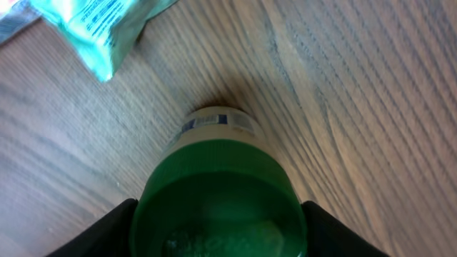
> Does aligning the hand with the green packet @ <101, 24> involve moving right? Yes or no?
No.
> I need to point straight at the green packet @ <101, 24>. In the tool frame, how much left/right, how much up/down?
Left: 5.8 cm; up: 7.0 cm.
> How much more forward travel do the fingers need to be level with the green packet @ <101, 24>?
Approximately 4.4 cm.
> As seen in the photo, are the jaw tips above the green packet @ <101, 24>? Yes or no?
No.
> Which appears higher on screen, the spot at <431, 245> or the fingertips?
The fingertips.
